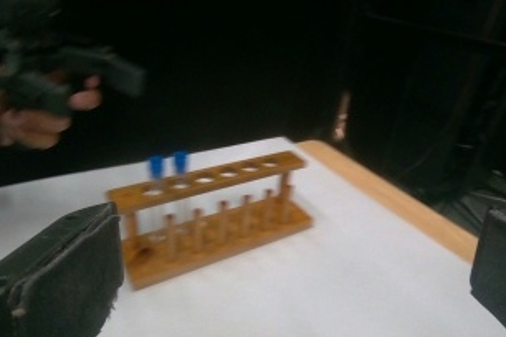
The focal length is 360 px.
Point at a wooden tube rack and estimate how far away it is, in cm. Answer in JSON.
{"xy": [177, 248], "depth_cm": 40.4}
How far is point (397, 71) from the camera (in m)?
1.423
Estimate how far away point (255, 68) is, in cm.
131.6
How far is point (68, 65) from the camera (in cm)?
33.4
